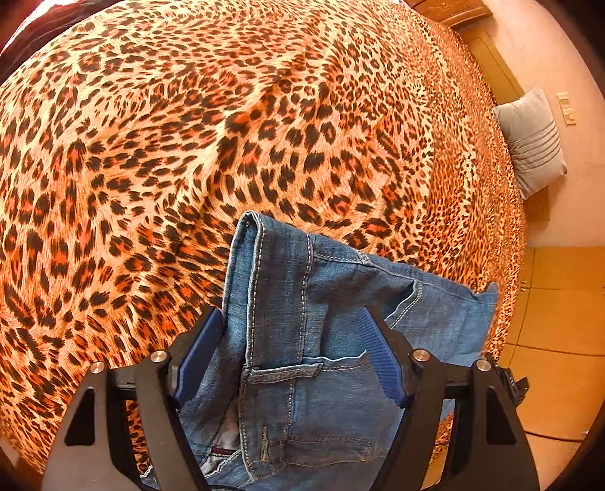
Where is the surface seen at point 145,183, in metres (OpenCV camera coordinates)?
(-0.086, -0.038, 0.113)

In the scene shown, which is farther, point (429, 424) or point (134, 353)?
point (134, 353)

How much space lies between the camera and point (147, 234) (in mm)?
113

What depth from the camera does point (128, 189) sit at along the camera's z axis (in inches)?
4.29

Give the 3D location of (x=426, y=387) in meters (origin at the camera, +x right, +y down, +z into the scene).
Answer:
(0.039, 0.041, 0.051)

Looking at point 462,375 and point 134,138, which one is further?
point 134,138

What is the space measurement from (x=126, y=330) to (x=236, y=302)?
0.238 ft

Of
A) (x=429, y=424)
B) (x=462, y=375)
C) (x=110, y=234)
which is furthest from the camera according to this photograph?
(x=110, y=234)

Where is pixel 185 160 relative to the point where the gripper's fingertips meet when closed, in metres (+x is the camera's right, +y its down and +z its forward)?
(-0.064, -0.087, -0.008)

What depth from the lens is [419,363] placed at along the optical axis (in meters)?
0.064

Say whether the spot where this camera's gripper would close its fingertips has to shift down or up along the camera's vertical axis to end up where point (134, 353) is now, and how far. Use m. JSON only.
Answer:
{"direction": "down", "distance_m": 0.029}

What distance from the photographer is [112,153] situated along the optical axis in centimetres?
10.2

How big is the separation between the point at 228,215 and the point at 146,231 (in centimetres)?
5.0

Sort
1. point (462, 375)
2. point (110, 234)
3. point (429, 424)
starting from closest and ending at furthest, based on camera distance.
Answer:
point (429, 424)
point (462, 375)
point (110, 234)

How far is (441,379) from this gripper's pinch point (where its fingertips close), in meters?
0.090

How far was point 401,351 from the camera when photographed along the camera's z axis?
75 mm

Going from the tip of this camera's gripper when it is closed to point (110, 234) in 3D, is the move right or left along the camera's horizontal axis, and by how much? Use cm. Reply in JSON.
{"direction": "left", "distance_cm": 10.4}

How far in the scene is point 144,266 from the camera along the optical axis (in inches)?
4.43

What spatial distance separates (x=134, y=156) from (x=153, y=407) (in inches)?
5.22

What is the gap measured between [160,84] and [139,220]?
98mm

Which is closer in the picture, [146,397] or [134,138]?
[146,397]

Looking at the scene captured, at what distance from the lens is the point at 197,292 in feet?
0.416

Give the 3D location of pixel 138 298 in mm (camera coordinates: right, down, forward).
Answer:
(-88, 28, 110)

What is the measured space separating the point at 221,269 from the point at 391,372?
4.12 inches

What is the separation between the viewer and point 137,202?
112mm

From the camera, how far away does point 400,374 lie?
62 mm
